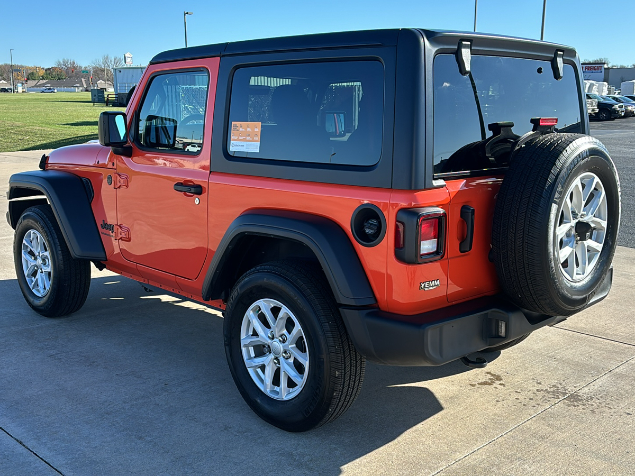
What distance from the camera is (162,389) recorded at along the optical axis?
405 centimetres

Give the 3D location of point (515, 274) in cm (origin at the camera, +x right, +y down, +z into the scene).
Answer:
(90, 17, 319)

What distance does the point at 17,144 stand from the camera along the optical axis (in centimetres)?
2248

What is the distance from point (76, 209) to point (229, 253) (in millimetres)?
1739

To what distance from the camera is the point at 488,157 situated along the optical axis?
3361 millimetres

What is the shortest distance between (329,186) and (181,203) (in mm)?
1221

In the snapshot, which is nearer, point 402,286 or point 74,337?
point 402,286

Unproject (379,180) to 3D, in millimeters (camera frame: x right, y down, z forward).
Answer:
(276, -255, 3097)

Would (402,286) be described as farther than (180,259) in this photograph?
No

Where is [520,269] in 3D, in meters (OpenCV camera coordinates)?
(0.92, 0.14, 3.16)

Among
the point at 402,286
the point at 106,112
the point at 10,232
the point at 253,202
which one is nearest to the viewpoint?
the point at 402,286

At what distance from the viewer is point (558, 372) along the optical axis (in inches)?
171

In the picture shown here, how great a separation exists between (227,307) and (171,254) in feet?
2.48

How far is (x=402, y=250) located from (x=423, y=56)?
0.85m

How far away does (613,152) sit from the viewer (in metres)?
19.6

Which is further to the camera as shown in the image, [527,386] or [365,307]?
[527,386]

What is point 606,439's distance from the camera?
11.4ft

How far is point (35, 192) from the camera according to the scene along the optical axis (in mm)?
5339

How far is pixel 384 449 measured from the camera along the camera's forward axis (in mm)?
3389

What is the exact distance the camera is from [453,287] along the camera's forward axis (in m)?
3.27

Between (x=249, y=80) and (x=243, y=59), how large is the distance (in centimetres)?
12

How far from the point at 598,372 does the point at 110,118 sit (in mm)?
3473

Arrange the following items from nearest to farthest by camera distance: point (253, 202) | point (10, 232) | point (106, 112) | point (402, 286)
point (402, 286)
point (253, 202)
point (106, 112)
point (10, 232)
